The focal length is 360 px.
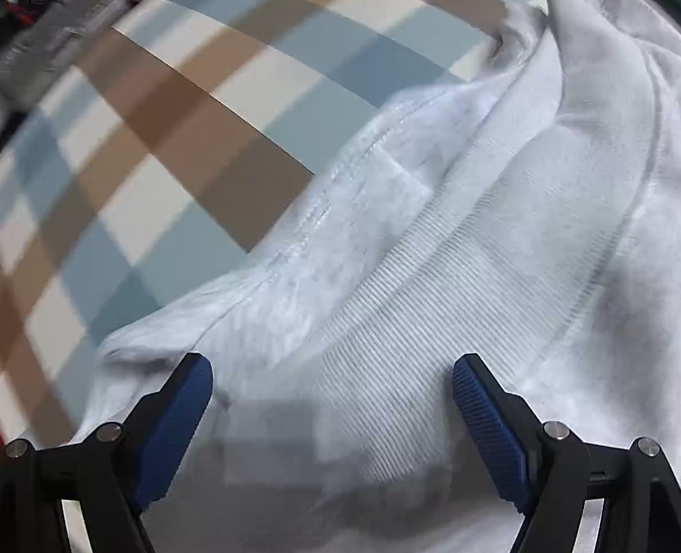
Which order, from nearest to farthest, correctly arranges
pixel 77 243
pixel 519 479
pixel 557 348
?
pixel 519 479 → pixel 557 348 → pixel 77 243

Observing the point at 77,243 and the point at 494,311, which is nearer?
the point at 494,311

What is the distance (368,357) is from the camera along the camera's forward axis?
12.5 centimetres

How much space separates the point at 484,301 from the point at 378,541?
102mm

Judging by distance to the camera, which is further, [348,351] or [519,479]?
[348,351]

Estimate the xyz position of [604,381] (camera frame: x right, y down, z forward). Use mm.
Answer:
(105, 43, 109)

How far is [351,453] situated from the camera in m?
0.120

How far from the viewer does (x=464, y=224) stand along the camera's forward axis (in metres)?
0.132

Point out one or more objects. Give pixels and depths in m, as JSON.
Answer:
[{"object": "light grey sweatshirt", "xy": [534, 247], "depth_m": 0.125}]

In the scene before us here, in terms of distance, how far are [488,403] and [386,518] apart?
0.067 meters

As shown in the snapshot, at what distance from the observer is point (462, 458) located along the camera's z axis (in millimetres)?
109

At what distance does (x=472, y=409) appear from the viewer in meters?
0.099

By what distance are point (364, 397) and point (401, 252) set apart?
0.180 ft

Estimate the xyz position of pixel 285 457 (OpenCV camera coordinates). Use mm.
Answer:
(-21, 70, 124)

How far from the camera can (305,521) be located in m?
0.119

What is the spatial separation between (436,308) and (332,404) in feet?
0.167

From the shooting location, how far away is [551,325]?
11.7cm

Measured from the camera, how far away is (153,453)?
2.68 inches
